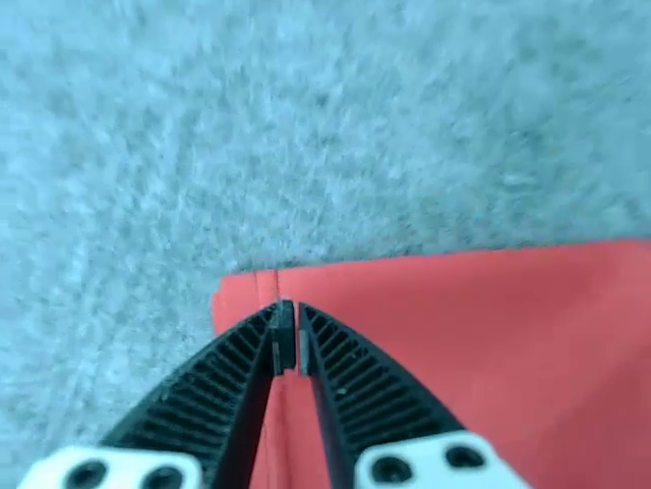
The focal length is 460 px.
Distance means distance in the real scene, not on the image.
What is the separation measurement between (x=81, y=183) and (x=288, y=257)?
73mm

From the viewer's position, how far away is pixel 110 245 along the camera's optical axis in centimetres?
15.5

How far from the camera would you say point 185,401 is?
0.09 m

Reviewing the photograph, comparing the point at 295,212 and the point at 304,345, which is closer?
the point at 304,345

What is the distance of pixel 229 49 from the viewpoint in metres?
0.15

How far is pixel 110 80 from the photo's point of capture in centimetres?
15.3

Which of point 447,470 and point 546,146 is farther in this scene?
point 546,146

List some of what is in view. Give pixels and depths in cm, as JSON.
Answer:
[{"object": "shirt", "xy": [488, 337], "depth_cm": 15.6}]

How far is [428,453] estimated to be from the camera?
74mm

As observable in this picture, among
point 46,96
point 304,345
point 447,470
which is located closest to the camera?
point 447,470

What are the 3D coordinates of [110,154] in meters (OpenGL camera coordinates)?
(-0.067, 0.028, -0.154)

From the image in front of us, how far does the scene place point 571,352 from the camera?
0.517ft

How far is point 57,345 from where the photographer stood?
15.5 cm

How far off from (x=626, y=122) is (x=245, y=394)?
0.15m

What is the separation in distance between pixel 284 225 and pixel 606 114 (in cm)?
11.7

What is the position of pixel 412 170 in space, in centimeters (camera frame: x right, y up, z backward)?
(3.4, 2.3, -16.0)

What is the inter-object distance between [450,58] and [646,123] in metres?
0.07

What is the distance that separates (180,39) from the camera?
0.15 metres
